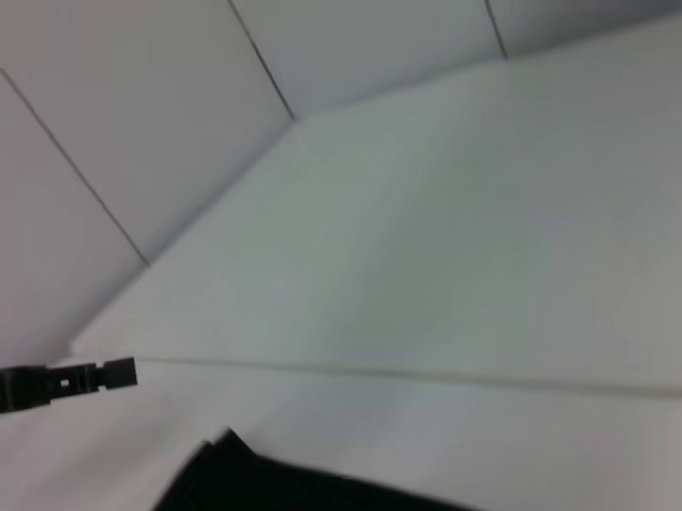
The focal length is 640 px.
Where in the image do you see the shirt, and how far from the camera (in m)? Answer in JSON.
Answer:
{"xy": [257, 484], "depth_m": 0.448}

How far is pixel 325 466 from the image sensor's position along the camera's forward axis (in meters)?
0.43

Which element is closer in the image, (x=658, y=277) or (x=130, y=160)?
(x=658, y=277)

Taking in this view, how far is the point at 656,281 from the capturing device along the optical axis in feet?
1.42

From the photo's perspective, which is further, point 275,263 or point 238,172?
point 238,172

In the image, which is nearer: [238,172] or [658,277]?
[658,277]

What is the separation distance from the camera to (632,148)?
576 mm

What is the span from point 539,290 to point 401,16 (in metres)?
0.60

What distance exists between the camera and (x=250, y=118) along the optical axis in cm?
109.8

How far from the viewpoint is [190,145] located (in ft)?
3.31

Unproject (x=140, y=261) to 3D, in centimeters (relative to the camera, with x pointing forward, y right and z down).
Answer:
(94.8, -30.3, 0.6)

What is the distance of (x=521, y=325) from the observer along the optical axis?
0.46m

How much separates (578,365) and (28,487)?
49.6cm

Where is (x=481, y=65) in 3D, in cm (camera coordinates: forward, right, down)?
(93.6, 19.3, -27.7)

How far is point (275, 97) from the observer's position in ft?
3.73

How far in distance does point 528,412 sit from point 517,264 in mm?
155

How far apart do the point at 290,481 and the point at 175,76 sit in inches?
28.78

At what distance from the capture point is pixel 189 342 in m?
0.68
